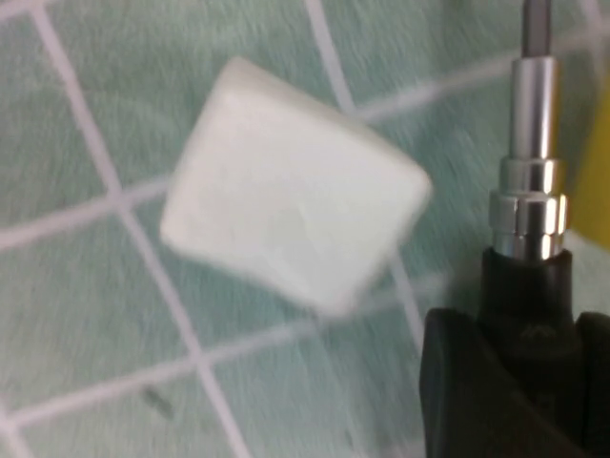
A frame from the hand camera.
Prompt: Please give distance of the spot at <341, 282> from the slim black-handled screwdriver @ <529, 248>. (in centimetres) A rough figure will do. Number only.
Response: 4

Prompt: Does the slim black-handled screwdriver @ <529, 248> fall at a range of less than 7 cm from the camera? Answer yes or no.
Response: no

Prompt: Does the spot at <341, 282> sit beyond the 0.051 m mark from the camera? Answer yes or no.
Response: yes

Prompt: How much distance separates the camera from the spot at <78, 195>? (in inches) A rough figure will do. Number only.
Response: 5

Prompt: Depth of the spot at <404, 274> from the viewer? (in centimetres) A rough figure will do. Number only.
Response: 14

